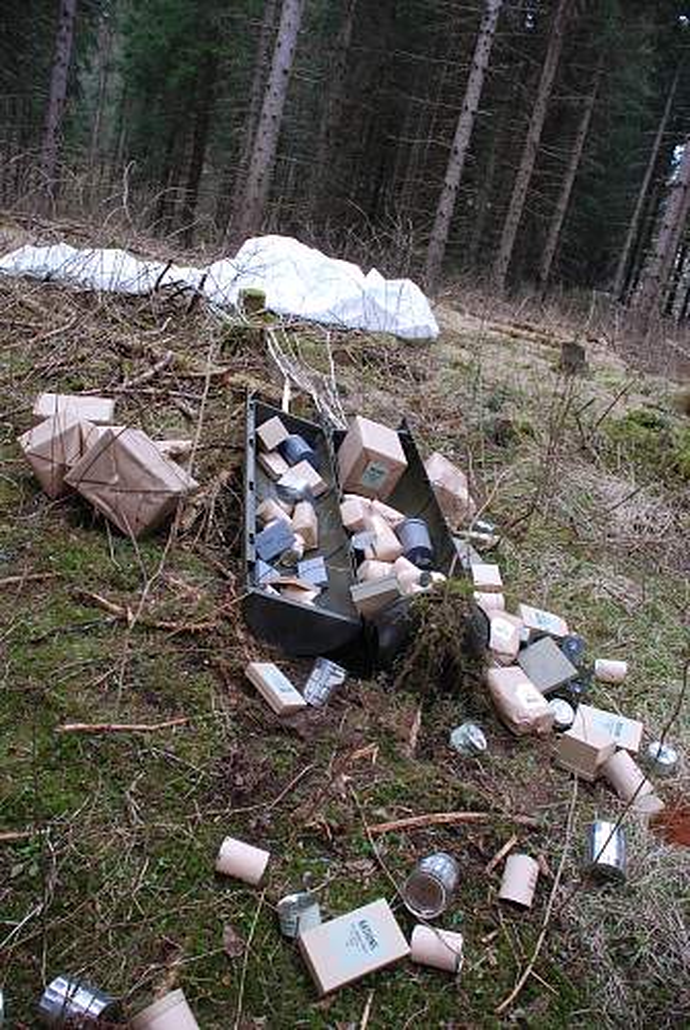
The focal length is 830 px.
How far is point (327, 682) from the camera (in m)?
2.474
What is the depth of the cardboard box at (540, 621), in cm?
311.7
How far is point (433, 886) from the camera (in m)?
1.959
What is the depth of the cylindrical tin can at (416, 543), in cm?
316.0
